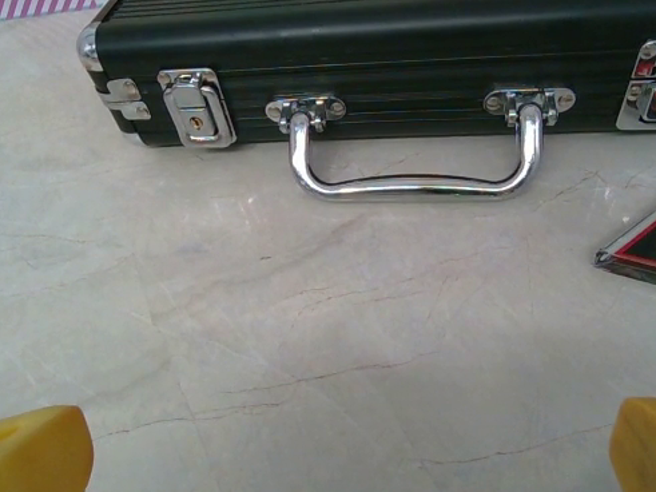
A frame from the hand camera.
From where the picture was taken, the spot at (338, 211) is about 22.8 centimetres away.
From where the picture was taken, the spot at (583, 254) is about 19.5 centimetres away.
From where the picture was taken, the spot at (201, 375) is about 18.8 centimetres away.
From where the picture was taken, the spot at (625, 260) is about 18.4 centimetres away.
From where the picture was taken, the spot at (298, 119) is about 22.5 centimetres away.
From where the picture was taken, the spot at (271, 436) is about 17.0 centimetres away.
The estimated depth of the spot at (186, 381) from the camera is 18.7 centimetres.
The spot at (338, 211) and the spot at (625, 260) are 11.3 centimetres apart.
